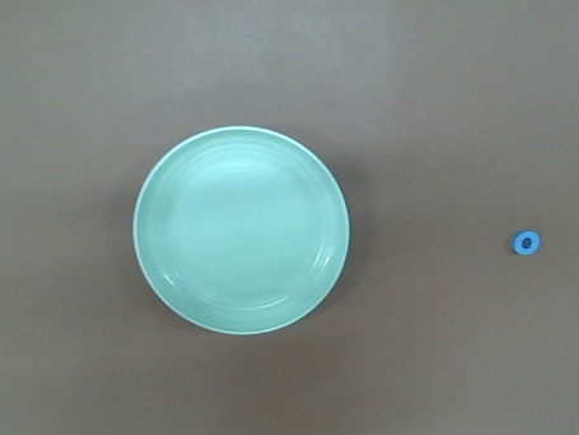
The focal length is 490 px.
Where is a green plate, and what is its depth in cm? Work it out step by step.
Position in the image: (240, 230)
Edge pixels: (134, 230), (348, 230)
Size in the image = 348 - 134 = 214 px
Real size ≈ 19.8 cm
Depth = focal length · real size / size in the image = 490 · 19.8 / 214 = 45.3 cm
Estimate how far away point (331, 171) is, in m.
0.462
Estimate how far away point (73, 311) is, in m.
0.503
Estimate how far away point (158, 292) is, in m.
0.469
